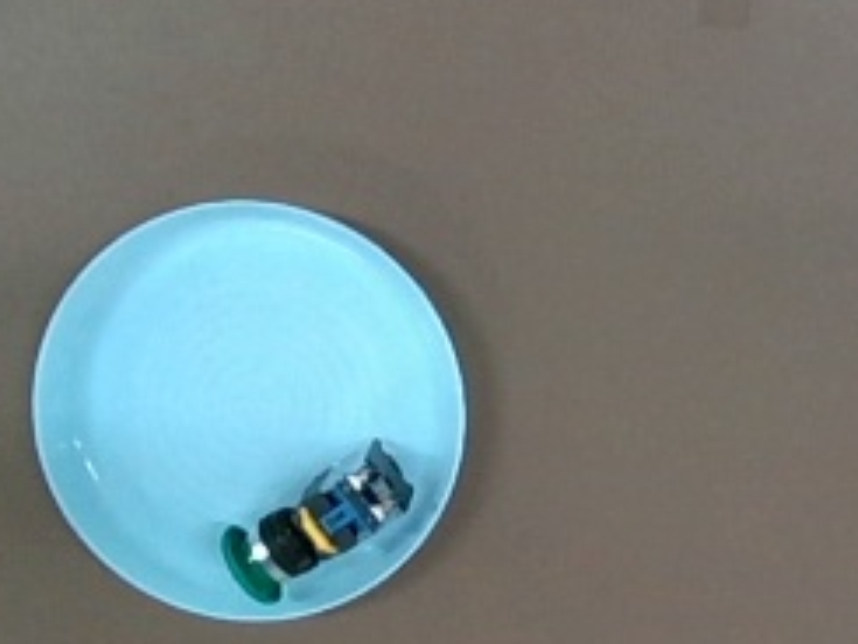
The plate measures 18.7 centimetres across.
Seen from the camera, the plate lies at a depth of 59.2 centimetres.
